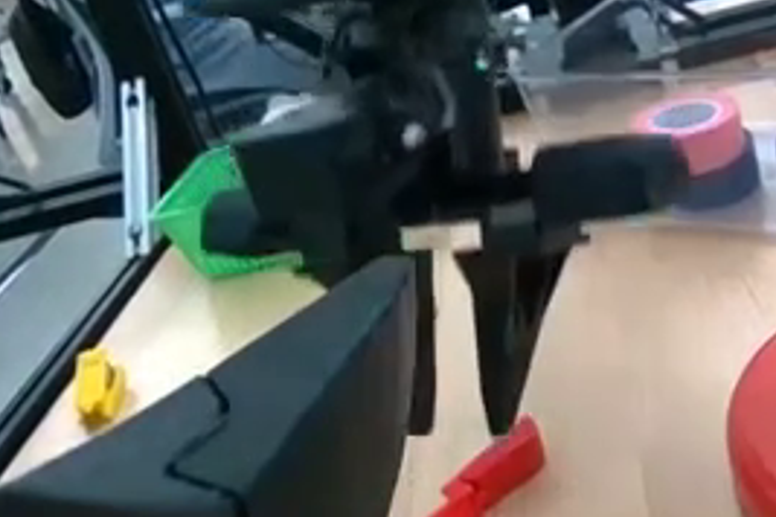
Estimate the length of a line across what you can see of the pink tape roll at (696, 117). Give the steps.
Physical size ≈ 4.1 cm
Edge pixels: (680, 99), (705, 174)
Size in the image = sqrt((705 - 680)^2 + (174 - 99)^2) = 79 px
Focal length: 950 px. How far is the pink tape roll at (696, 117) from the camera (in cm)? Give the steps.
Distance = focal length * physical size / size in the image = 950 * 4.1 / 79 = 49.3 cm
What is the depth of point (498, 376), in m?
0.327
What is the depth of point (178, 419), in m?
0.067
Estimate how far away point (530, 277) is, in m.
0.326
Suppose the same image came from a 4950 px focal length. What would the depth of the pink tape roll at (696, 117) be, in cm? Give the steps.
Distance = focal length * physical size / size in the image = 4950 * 4.1 / 79 = 256.9 cm
